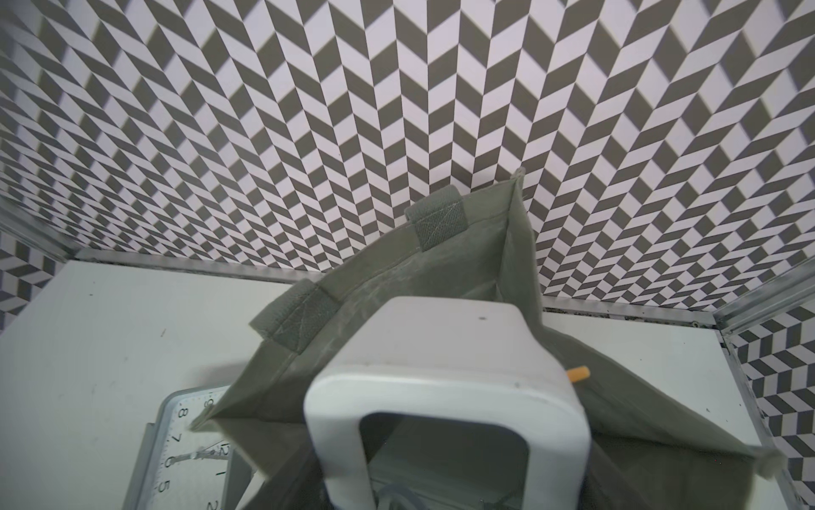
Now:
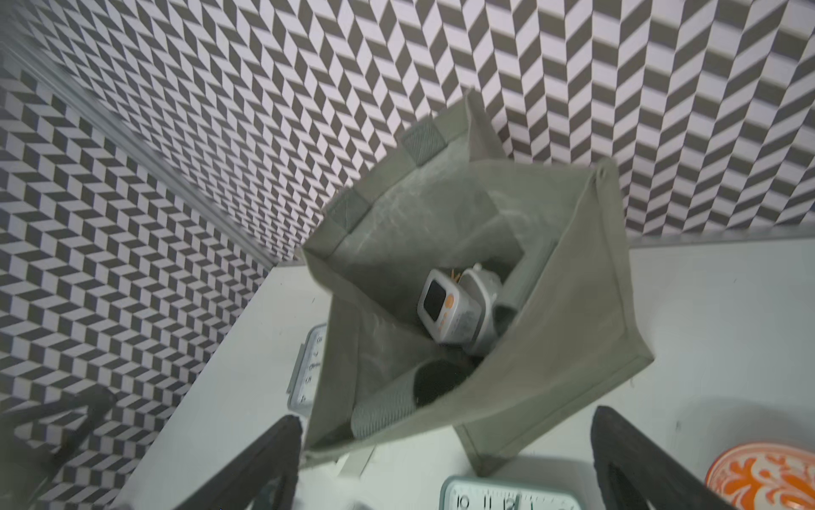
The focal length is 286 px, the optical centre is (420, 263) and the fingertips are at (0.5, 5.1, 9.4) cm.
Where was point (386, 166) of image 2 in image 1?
[378, 248]
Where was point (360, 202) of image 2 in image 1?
[325, 303]
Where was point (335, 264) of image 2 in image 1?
[270, 409]
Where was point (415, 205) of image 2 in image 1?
[398, 290]
